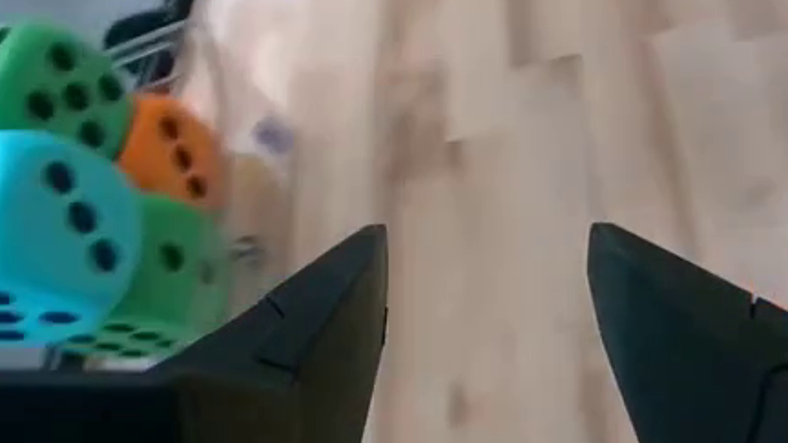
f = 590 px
gripper tip distance to the teal die at x=4, y=257	234 millimeters
